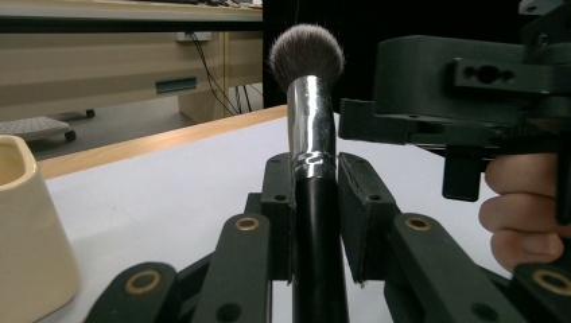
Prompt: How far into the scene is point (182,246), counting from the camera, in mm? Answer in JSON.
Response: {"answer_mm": 273}

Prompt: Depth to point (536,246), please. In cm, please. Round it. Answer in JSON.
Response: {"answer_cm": 14}

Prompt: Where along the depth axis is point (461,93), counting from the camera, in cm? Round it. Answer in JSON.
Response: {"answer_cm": 8}

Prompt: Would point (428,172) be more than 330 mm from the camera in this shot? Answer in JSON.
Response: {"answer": true}

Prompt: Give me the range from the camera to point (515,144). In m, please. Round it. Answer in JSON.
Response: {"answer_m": 0.14}

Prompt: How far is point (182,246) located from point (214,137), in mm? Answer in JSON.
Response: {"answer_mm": 233}

